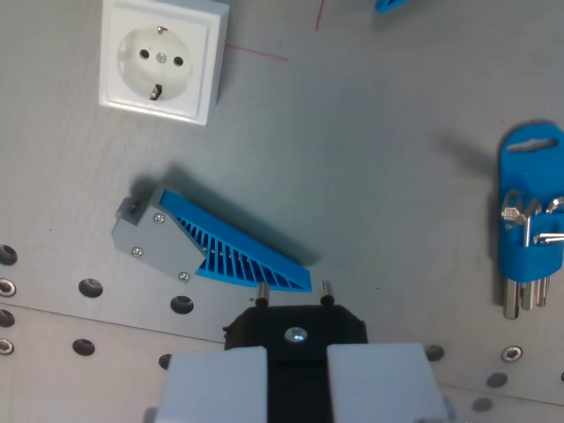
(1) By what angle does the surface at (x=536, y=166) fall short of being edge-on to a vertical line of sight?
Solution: 74 degrees
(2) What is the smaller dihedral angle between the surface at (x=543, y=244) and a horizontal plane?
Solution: 4 degrees
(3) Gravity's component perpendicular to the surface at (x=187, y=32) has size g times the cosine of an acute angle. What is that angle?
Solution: 7 degrees
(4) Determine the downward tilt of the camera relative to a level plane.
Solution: 63 degrees
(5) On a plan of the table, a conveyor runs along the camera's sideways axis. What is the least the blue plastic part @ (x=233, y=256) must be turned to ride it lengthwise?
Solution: 35 degrees
